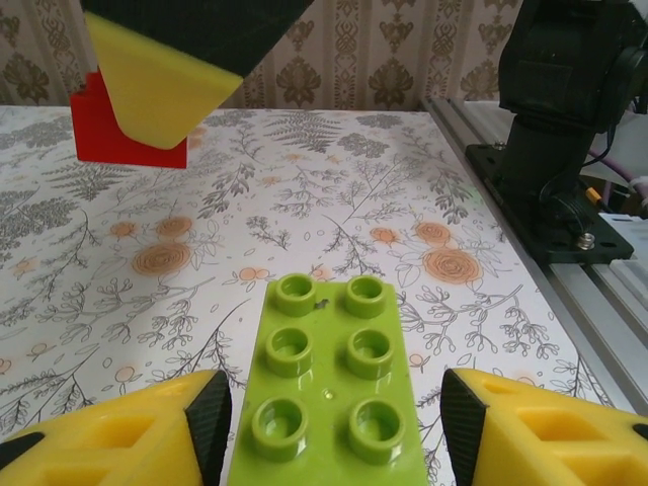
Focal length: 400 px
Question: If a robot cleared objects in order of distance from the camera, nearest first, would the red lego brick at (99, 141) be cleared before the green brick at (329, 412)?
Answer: No.

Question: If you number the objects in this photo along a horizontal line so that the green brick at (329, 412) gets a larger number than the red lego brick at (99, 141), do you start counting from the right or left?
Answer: Left.

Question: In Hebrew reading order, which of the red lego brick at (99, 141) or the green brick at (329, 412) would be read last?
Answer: The red lego brick.

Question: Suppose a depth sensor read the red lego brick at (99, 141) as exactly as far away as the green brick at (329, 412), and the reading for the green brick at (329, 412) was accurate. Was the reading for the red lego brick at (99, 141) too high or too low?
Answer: Too low.

